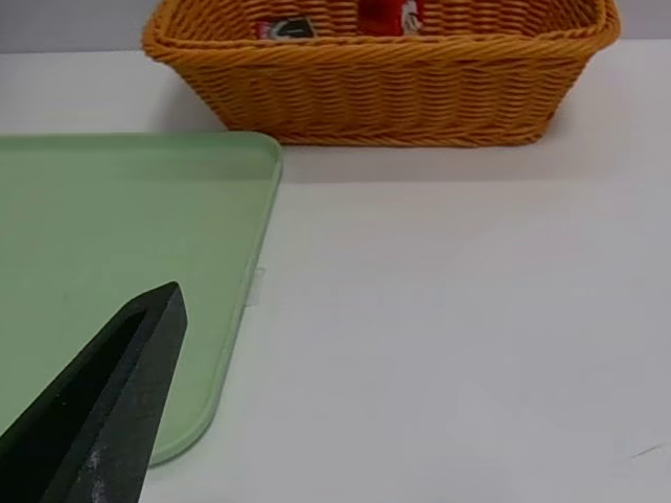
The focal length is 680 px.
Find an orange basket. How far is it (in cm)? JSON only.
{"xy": [464, 85], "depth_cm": 42.4}
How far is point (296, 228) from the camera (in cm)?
41.8
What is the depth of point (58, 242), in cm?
41.4
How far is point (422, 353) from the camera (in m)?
0.339
